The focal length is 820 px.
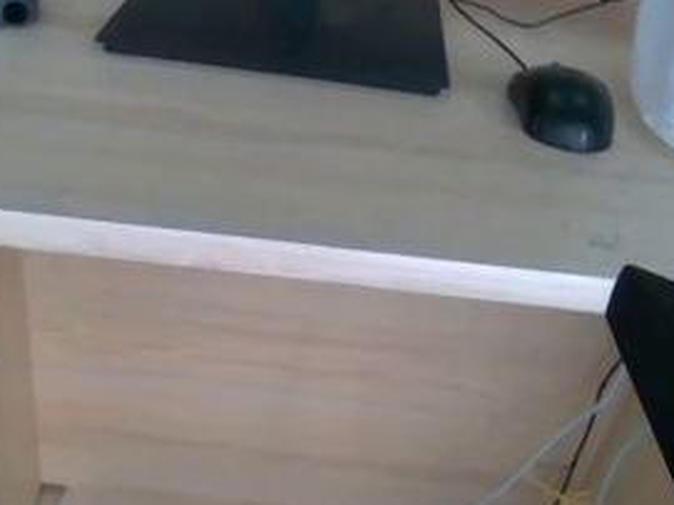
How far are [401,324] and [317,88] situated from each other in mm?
480

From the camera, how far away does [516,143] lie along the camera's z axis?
0.483 meters

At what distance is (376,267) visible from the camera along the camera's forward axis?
35.1 cm

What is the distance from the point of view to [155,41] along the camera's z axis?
0.519m

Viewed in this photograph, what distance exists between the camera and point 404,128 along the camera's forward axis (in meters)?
0.478

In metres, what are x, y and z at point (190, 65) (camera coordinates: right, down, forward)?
(-0.093, -0.115, 0.512)

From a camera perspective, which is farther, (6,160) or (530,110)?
(530,110)

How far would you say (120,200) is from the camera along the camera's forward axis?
35.8cm

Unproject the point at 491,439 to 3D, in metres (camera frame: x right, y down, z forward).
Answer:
(0.191, 0.238, 1.045)

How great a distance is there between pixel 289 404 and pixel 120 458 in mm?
251

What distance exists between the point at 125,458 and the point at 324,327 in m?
0.347

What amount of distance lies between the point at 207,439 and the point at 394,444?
0.789ft

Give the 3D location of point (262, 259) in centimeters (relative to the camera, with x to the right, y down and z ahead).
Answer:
(-3.3, 0.4, 34.7)

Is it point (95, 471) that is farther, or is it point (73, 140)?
point (95, 471)

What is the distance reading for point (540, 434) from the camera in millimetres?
1040

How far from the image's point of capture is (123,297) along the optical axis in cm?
90.9

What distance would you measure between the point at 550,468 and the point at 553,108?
2.241 feet

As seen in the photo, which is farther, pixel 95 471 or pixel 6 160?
pixel 95 471

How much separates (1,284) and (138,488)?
399mm

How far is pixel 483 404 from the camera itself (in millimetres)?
1014

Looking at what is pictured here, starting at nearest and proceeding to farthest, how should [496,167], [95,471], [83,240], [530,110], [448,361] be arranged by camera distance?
[83,240] < [496,167] < [530,110] < [448,361] < [95,471]

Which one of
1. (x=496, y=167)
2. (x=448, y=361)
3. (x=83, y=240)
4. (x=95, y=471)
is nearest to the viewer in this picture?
(x=83, y=240)

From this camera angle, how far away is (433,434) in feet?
3.408
